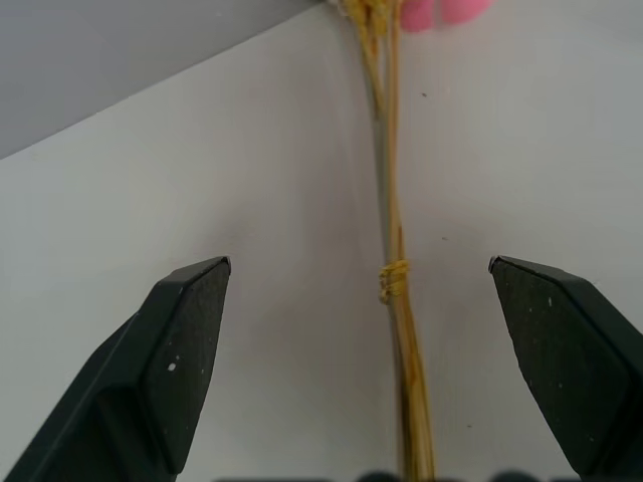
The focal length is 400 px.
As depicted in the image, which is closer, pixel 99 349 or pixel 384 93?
pixel 99 349

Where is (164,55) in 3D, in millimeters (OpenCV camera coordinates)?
(-62, -75, 155)

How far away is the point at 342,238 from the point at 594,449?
0.080 metres

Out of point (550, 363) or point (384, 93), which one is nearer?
point (550, 363)

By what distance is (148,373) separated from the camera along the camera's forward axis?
0.060 meters

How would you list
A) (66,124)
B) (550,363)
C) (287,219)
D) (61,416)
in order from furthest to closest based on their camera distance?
(66,124) > (287,219) > (550,363) > (61,416)

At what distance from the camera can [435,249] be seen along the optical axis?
0.118 meters

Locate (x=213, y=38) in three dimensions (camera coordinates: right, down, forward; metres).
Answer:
(-0.042, -0.080, 0.153)

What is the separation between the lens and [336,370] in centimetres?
10.9

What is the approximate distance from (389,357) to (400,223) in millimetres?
40

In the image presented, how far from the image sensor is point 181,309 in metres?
0.071

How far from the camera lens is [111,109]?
156 mm

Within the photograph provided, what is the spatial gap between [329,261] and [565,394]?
70 millimetres

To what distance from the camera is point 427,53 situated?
138 millimetres

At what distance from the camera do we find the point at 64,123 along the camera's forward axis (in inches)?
6.21

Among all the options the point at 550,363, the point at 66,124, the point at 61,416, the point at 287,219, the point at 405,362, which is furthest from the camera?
the point at 66,124

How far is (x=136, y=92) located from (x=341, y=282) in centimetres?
11.3

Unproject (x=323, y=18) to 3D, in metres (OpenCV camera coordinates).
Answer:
(0.001, -0.084, 0.147)

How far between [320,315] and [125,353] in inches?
2.47

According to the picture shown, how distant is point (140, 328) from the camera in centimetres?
6.5

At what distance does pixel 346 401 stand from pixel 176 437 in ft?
0.167

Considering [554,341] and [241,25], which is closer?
[554,341]

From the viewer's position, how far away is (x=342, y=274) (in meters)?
0.120
